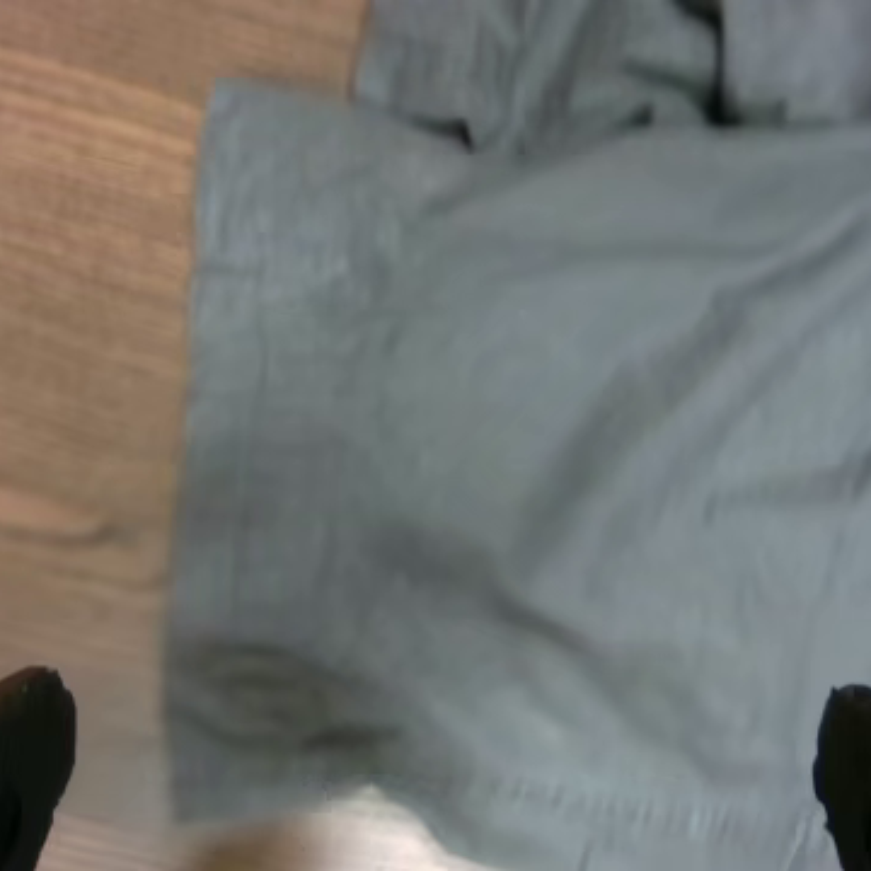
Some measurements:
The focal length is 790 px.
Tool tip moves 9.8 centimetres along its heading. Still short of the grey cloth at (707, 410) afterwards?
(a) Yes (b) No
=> (a) Yes
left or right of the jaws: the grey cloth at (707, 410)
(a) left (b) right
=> (b) right
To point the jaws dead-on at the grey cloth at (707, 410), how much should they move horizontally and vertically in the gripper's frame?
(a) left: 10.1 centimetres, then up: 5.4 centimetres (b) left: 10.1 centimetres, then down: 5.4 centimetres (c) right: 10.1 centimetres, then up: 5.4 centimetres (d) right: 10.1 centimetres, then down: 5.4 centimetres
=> (d) right: 10.1 centimetres, then down: 5.4 centimetres
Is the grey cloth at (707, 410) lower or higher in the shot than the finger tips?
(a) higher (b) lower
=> (a) higher
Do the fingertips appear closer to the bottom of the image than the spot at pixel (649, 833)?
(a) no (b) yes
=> (a) no
